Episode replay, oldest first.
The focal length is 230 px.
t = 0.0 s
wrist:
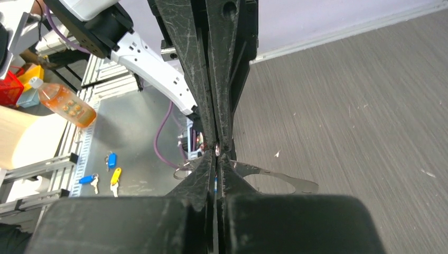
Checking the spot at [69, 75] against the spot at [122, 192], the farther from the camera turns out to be the spot at [69, 75].
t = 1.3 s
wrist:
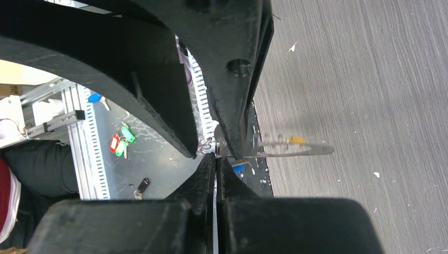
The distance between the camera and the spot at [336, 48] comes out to 42 centimetres.
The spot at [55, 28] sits 6 centimetres from the camera.
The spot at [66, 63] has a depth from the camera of 7 centimetres.
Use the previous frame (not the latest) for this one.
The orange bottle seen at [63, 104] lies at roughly 67 centimetres from the camera.
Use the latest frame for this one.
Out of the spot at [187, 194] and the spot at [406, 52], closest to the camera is the spot at [187, 194].
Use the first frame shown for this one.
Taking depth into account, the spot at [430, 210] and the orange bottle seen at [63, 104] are 92 centimetres apart.
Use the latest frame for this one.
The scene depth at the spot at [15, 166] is 76 centimetres.
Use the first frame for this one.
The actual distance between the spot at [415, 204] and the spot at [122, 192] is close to 66 centimetres.
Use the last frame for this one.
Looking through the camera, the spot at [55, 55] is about 6 centimetres away.
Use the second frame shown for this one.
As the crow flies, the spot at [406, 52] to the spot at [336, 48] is 11 centimetres.
